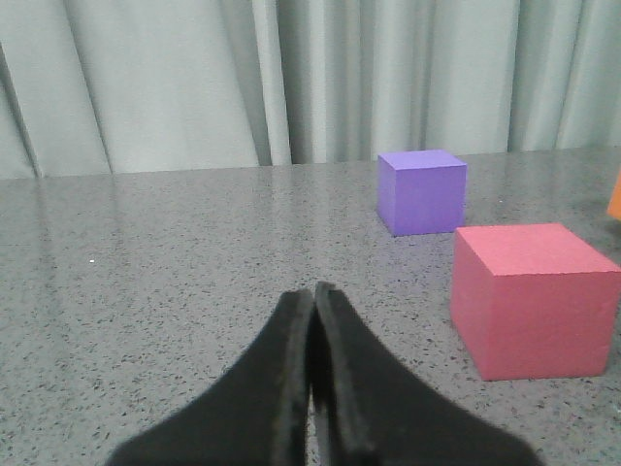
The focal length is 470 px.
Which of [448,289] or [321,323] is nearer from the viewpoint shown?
[321,323]

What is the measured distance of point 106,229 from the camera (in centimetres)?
45.5

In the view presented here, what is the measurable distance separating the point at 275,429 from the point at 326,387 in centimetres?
2.9

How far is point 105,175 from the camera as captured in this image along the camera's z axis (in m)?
0.641

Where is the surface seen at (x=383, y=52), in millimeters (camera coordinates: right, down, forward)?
(95, -208, 626)

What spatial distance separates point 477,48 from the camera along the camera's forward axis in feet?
2.072

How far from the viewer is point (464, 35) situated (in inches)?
24.82

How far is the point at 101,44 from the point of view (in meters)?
0.594

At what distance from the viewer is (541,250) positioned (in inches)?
9.45

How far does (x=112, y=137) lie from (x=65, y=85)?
81 mm

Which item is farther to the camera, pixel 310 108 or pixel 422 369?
pixel 310 108

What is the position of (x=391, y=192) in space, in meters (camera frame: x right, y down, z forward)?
(0.069, -0.016, 0.411)

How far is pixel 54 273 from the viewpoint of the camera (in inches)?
14.66

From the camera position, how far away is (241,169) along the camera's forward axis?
646 millimetres

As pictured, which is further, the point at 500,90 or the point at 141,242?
the point at 500,90

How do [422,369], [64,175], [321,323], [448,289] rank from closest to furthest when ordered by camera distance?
1. [321,323]
2. [422,369]
3. [448,289]
4. [64,175]

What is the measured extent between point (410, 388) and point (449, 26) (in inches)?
25.34

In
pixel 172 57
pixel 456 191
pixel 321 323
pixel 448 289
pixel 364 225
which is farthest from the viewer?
pixel 172 57

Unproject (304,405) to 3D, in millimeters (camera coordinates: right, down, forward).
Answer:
(-1, 34, 83)

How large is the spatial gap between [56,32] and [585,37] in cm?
66.9

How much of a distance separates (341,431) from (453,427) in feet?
0.050

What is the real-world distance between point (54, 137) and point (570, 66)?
0.689m

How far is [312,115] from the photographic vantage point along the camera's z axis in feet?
2.149
